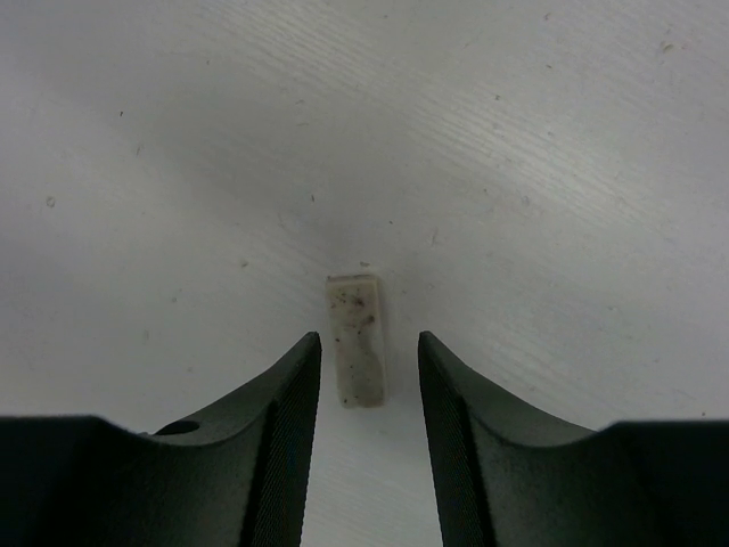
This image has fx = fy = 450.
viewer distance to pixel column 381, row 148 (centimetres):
17
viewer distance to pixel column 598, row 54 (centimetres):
16
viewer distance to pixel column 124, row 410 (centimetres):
21
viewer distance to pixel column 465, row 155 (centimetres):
17
